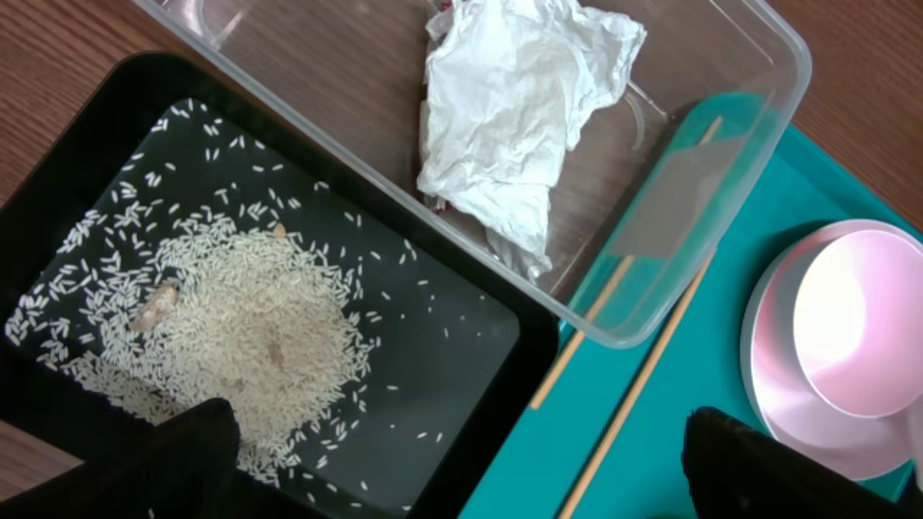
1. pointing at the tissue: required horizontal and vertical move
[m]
right by 0.038 / up by 0.060
